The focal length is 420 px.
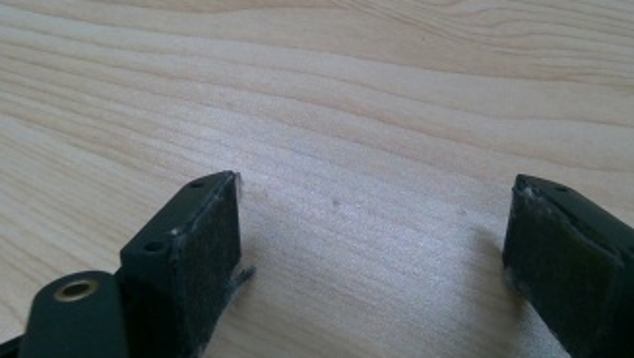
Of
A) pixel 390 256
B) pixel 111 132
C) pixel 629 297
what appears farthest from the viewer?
pixel 111 132

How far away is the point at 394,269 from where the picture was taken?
3.97 inches

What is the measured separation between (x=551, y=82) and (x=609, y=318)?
0.09 meters

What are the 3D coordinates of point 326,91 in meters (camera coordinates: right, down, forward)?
(0.003, -0.026, 0.128)

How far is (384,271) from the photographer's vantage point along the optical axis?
0.330ft

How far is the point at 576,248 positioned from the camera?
67mm

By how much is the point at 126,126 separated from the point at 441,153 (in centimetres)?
9.0

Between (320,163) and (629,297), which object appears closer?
(629,297)

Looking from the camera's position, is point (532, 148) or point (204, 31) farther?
point (204, 31)

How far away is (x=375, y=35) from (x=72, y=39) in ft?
0.33

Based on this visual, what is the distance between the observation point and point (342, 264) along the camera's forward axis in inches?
4.02

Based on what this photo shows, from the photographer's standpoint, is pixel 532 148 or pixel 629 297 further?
pixel 532 148

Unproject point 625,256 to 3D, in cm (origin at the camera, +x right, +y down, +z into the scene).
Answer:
(4.4, 1.1, 5.8)

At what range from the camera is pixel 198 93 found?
0.425 ft

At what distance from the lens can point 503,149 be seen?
116 mm

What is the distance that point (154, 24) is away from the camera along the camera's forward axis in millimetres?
145

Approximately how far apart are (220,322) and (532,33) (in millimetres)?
132

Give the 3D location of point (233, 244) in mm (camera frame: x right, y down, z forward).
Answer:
(-17, 14, 88)

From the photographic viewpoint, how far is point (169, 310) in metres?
0.07

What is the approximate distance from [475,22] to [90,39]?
0.423 feet

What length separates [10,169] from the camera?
0.12 m

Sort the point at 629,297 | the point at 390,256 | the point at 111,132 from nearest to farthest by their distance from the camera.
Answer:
the point at 629,297, the point at 390,256, the point at 111,132

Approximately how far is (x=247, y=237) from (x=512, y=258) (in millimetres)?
63
